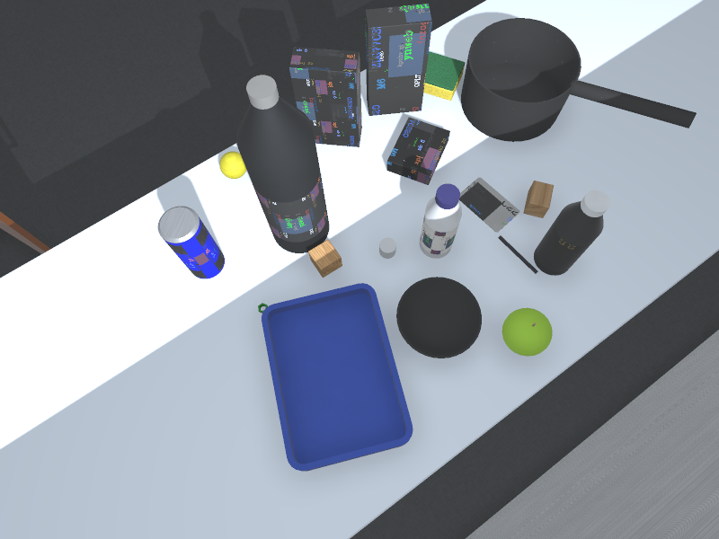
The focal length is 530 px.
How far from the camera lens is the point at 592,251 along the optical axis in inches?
31.10

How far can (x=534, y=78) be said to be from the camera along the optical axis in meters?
0.910

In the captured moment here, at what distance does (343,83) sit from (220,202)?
27.0cm

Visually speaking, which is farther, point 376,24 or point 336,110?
point 336,110

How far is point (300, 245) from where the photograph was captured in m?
0.776

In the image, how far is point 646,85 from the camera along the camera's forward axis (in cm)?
90.3

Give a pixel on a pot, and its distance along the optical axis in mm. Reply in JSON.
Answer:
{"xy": [536, 76], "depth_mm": 911}

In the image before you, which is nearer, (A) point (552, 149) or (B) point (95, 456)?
(B) point (95, 456)

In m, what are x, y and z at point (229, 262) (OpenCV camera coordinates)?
(-0.195, -0.010, 0.798)

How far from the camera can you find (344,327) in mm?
752

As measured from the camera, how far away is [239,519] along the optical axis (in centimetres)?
66.4

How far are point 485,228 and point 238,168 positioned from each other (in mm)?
392

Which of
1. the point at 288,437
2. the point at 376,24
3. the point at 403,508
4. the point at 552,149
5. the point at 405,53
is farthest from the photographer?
the point at 403,508

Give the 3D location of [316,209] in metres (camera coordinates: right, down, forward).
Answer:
(-0.057, -0.080, 0.711)

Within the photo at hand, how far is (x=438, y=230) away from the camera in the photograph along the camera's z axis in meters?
0.708

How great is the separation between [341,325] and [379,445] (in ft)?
0.564

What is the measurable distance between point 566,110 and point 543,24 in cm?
14.3

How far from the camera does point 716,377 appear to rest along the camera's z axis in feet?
3.296

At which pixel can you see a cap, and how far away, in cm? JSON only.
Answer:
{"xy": [387, 248], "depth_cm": 77.8}

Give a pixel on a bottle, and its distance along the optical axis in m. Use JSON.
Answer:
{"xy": [440, 222], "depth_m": 0.692}
